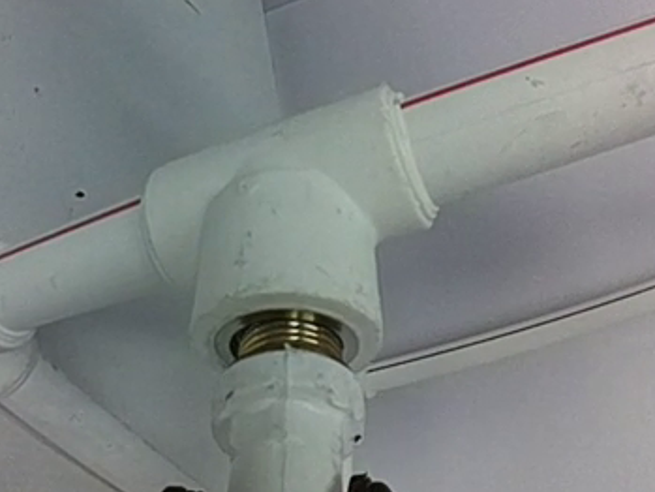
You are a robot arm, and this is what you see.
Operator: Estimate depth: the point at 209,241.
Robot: Somewhere near 12.8 centimeters.
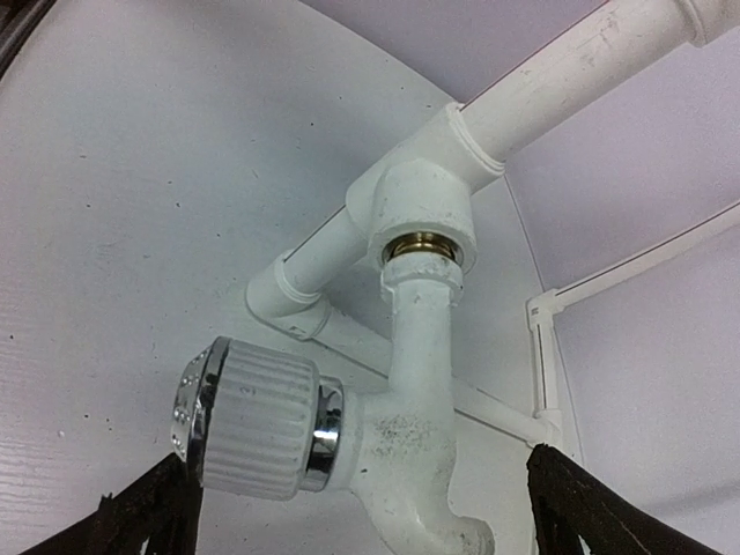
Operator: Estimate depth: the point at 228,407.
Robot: Somewhere near 7.5 centimeters.
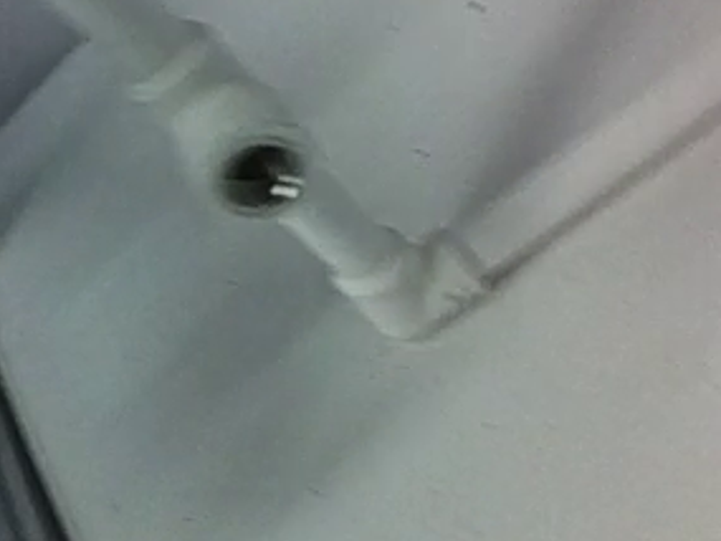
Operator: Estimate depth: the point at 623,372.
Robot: Somewhere near 32.3 centimeters.
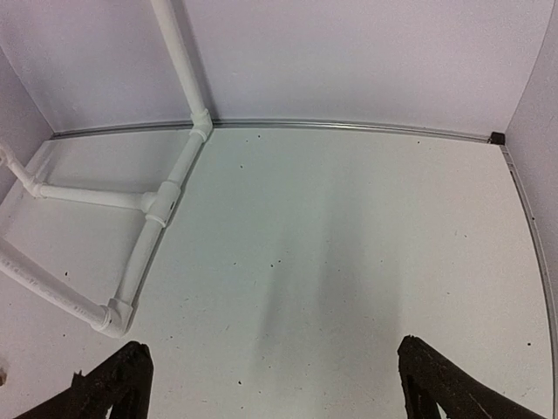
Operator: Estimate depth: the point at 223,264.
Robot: Somewhere near 38.2 centimeters.
